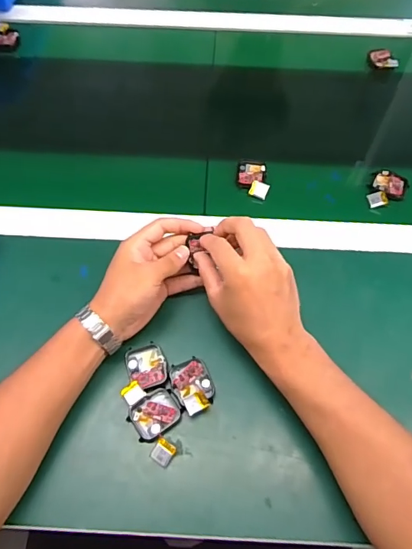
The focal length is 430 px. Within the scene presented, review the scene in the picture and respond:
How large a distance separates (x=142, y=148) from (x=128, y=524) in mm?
1041

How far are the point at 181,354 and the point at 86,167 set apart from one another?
91.1 cm

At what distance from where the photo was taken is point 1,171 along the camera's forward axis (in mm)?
1038

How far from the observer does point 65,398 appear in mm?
385

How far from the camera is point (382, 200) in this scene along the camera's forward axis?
53.8 cm

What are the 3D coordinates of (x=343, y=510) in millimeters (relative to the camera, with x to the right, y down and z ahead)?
(119, 205, 376)

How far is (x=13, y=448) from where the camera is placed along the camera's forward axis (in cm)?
34.3

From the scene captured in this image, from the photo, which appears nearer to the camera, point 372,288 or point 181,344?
point 181,344

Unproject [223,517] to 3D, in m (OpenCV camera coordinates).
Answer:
(0.015, 0.211, 0.374)

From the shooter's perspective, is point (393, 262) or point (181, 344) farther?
point (393, 262)

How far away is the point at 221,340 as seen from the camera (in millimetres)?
448

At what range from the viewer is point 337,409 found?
1.171ft

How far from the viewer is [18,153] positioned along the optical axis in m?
1.051

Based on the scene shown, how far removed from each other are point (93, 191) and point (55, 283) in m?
0.827

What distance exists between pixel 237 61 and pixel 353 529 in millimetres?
1061

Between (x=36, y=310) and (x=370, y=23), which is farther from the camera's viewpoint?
(x=370, y=23)

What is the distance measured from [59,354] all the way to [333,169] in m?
0.418

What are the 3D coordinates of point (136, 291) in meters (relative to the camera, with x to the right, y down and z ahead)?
(-0.064, 0.016, 0.401)

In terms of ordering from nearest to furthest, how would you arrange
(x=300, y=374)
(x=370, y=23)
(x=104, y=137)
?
(x=300, y=374)
(x=370, y=23)
(x=104, y=137)

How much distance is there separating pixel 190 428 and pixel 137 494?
73mm

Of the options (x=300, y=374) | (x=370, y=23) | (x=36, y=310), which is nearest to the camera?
(x=300, y=374)

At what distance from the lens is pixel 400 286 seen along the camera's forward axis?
0.495 metres

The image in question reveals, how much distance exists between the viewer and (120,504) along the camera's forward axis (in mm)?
378
